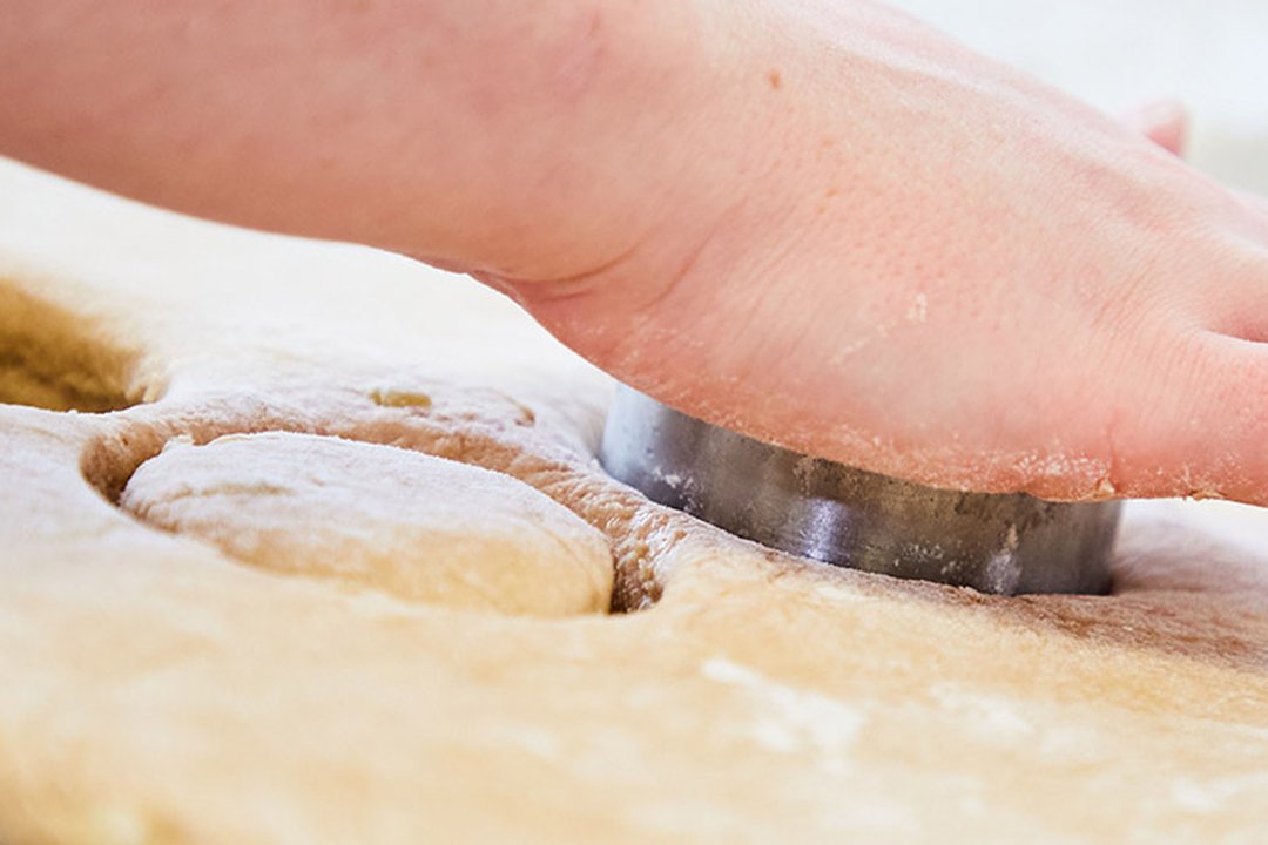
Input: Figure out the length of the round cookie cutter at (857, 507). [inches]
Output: 3.2 in
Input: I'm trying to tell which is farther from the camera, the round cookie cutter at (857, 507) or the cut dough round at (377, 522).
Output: the round cookie cutter
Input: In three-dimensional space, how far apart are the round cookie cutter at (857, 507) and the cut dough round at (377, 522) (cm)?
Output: 7.9 cm
